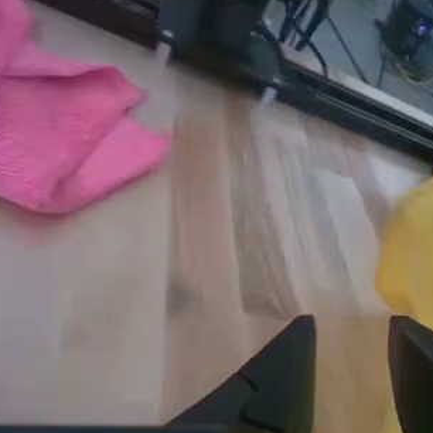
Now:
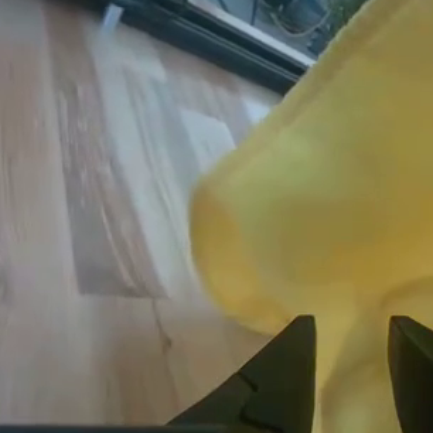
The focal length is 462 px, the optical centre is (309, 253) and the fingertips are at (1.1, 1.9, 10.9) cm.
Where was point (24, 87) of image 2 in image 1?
[209, 158]
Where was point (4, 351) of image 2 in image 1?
[198, 348]
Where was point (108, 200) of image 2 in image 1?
[263, 244]
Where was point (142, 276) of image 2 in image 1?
[285, 302]
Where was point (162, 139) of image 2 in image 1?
[302, 195]
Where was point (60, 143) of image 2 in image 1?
[231, 200]
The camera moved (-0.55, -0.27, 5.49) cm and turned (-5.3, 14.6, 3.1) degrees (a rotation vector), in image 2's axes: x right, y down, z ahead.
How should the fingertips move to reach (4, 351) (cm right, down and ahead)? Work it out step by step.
Match in image 1: (198, 348)
Lens distortion: small
Corrected for the turn = (198, 348) rotated by (5.3, -14.6, -3.1) degrees = (70, 321)
Disparity in x = 70 - 4 = 66 px
Pixels from centre = 70 - 309 = -239 px
Depth = (focal length * move right - pixels from centre * move ahead) / disparity = (462 * (-0.55) - (-239) * 5.49) / 66 = (-254.1 - (-1312.11)) / 66 = 1058.01 / 66 = 16.0 cm
Right of the camera ≈ -10.7 cm
Down from the camera ≈ 3.5 cm
From the fingertips = (right, down, depth) - fingertips = (-10.7, 3.5, 16.0) - (1.1, 1.9, 10.9) = (-11.8, 1.6, 5.1) cm
Between the fingers? no
